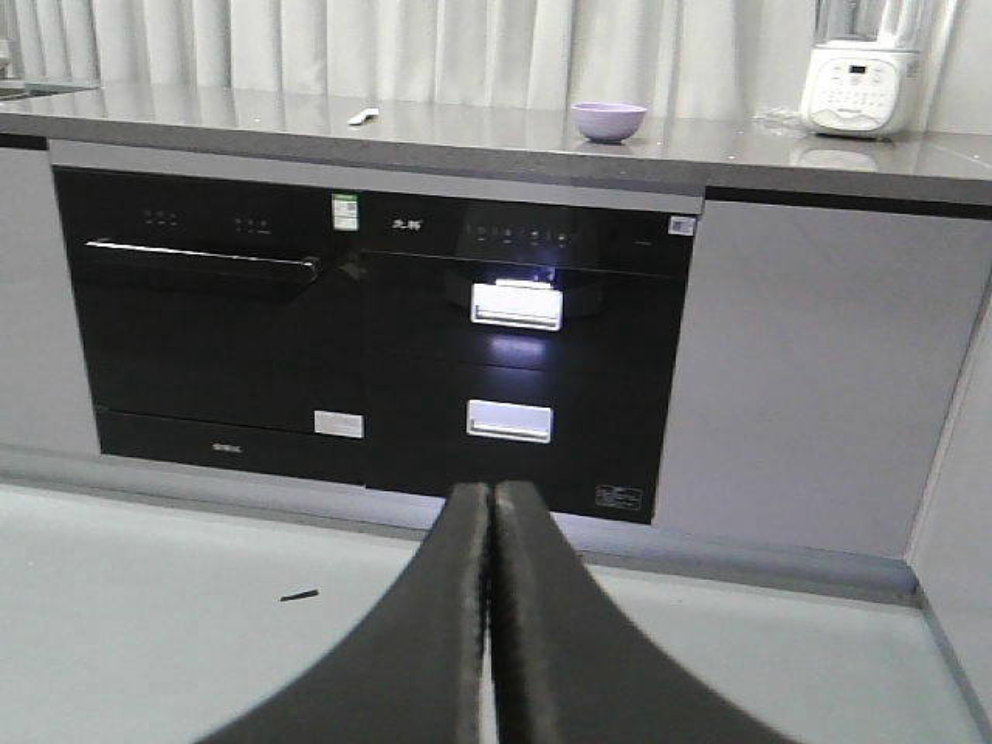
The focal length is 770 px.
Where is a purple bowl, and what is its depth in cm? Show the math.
Position in the image: (605, 123)
Edge pixels: (574, 122), (642, 122)
Apparent size = 642 - 574 = 68 px
Real size ≈ 11.7 cm
Distance = focal length · real size / apparent size = 770 · 11.7 / 68 = 132.5 cm
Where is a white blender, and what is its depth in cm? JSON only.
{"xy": [862, 78], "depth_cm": 145.3}
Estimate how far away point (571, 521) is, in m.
1.549
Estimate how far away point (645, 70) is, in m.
1.776
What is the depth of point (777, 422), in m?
1.385
